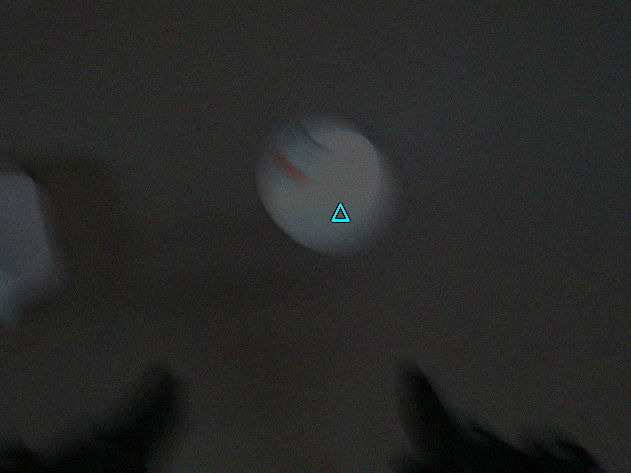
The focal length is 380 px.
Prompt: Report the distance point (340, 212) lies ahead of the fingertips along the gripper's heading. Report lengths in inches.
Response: roughly 17.1 in

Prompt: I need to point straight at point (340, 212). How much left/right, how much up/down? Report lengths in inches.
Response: right 2.0 in; up 1.9 in

